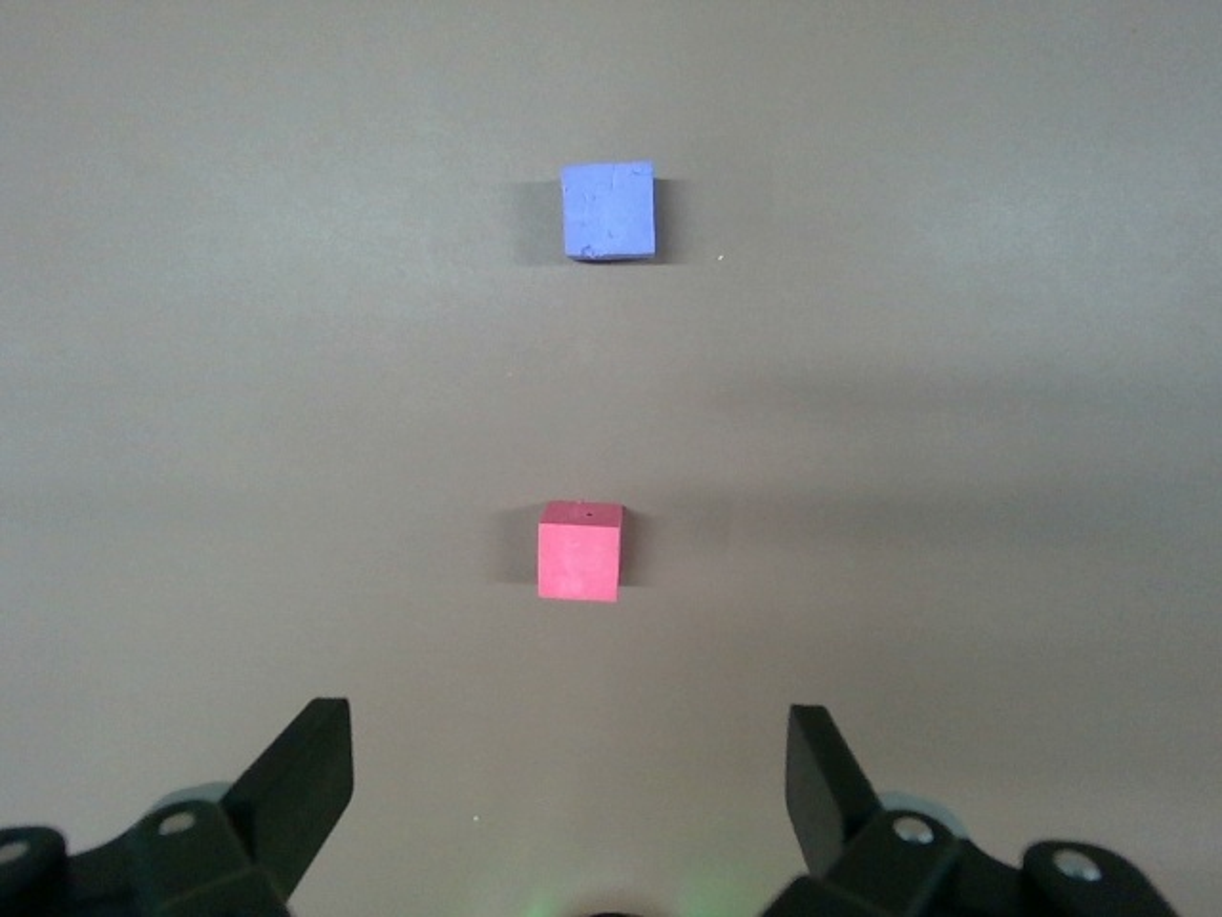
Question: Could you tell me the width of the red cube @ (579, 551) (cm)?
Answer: 6.3 centimeters.

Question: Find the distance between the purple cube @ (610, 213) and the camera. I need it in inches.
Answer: 19.6 inches.

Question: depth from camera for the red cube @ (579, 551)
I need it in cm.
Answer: 55.2 centimeters.

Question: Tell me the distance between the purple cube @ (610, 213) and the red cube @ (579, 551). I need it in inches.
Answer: 9.5 inches.

